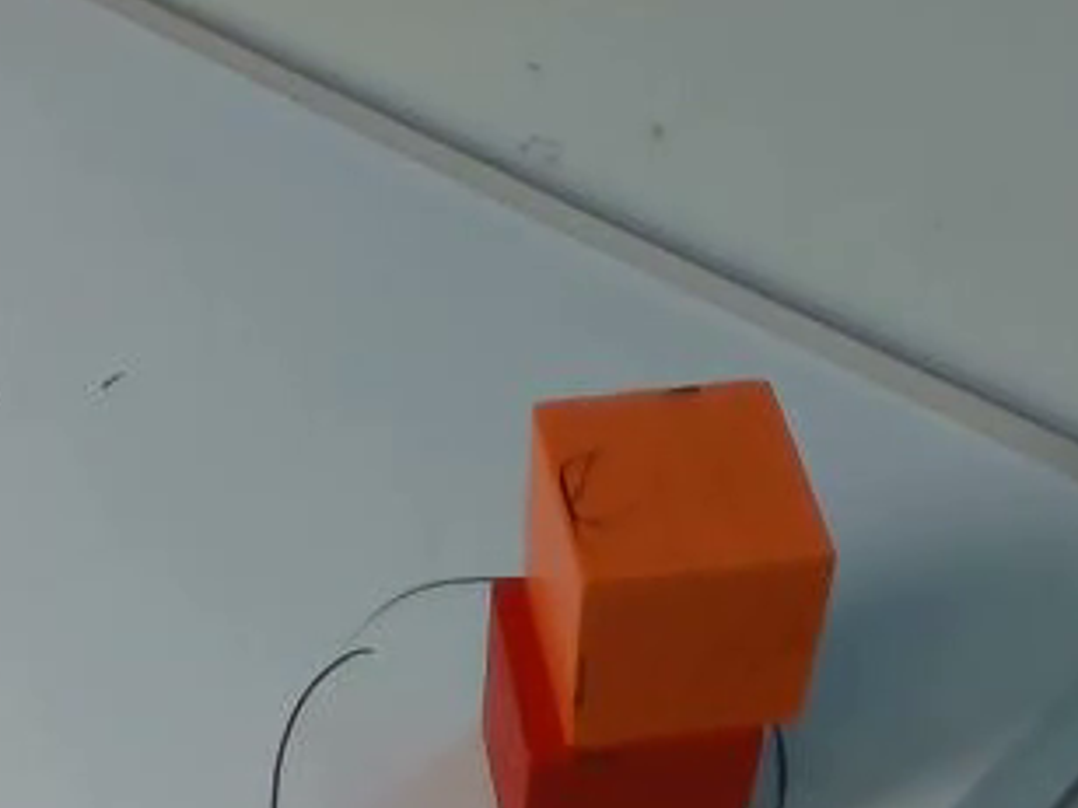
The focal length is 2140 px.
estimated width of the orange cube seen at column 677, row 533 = 62 millimeters
